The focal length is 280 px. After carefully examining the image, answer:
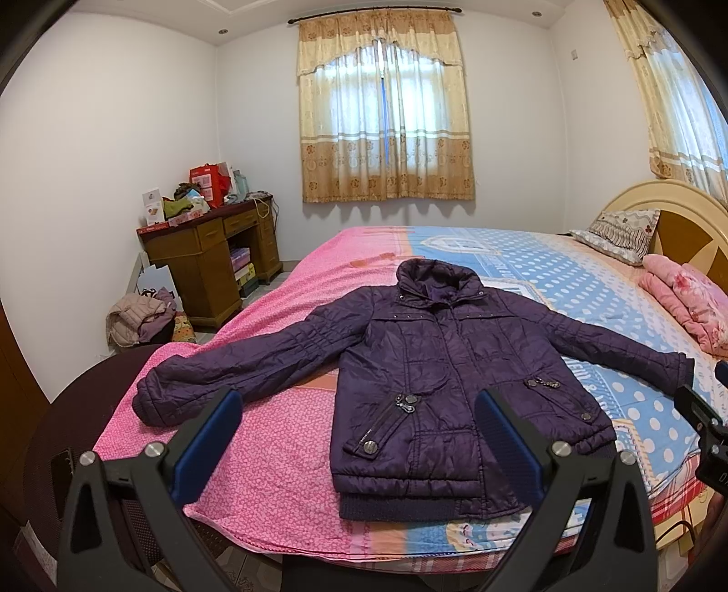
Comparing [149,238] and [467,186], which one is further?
[467,186]

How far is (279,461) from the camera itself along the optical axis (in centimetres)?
31.9

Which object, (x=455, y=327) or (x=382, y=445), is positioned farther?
(x=455, y=327)

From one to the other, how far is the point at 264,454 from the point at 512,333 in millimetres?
472

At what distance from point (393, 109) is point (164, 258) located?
6.600 ft

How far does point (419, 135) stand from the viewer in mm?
1847

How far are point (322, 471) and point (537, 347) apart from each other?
0.400 m

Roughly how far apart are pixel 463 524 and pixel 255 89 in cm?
293.9

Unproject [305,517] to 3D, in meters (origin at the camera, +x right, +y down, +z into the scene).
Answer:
(-0.059, 0.241, 0.257)

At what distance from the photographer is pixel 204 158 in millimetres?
1947

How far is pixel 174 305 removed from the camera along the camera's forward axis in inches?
57.87

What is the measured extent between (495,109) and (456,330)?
2234mm

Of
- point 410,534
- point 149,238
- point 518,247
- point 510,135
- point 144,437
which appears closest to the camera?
point 410,534

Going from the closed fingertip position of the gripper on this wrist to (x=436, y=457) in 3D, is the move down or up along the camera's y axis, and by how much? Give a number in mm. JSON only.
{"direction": "down", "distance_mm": 131}

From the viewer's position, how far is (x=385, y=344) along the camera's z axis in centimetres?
47.1

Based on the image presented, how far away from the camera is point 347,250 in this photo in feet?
3.618

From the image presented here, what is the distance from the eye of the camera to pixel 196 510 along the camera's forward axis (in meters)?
0.240

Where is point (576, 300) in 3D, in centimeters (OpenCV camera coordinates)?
(63.1, -2.9, 61.4)

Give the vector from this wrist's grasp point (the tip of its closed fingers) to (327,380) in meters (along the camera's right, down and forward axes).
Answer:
(-0.044, 0.076, 0.300)

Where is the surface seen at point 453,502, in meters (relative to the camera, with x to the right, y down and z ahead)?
(0.109, 0.213, 0.244)

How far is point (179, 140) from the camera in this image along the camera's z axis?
5.245 ft

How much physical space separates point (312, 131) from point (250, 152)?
61.8cm

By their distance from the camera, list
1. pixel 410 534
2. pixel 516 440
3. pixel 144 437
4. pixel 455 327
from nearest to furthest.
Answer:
pixel 516 440, pixel 410 534, pixel 144 437, pixel 455 327

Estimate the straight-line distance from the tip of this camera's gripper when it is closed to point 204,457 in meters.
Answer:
0.077

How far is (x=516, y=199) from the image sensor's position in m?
1.939

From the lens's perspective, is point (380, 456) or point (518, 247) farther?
point (518, 247)

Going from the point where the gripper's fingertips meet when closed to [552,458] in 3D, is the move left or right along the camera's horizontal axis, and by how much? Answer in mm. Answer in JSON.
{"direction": "right", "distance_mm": 58}
